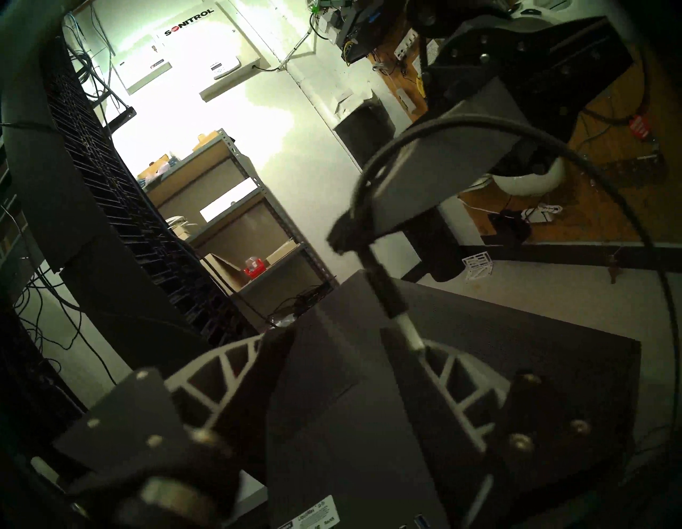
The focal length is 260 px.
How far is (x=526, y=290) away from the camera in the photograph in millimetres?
1167

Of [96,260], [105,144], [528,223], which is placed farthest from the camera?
[528,223]

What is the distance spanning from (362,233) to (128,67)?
2274 millimetres

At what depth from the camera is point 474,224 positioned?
147.8 centimetres

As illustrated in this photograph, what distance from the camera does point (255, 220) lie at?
1657 mm

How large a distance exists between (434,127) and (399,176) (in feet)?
0.061

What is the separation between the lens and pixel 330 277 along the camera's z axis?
5.168 feet

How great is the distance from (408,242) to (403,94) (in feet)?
3.318

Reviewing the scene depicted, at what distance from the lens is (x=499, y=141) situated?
0.266 feet

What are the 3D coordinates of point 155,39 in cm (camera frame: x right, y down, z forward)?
(-124.1, -150.8, 132.9)

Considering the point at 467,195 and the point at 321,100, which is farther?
the point at 321,100

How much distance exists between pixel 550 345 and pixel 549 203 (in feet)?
3.560

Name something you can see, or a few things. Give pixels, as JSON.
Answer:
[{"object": "workstation", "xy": [480, 351]}, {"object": "cable", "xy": [373, 173]}]

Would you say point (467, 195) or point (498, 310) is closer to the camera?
point (498, 310)

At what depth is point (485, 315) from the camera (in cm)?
28.0

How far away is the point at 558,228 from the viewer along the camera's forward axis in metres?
1.007

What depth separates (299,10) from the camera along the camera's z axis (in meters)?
1.368

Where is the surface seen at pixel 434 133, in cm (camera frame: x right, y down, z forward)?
(3.0, -4.0, 7.7)
